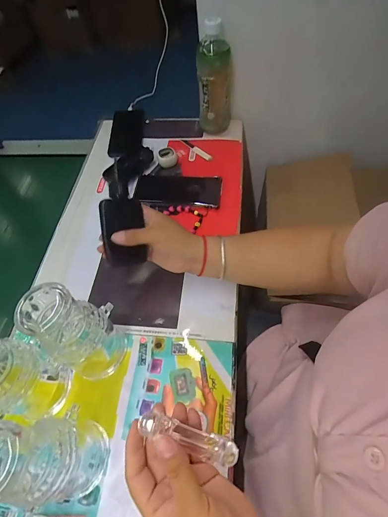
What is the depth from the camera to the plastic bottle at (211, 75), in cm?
58.9
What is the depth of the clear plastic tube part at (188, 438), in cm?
26.2
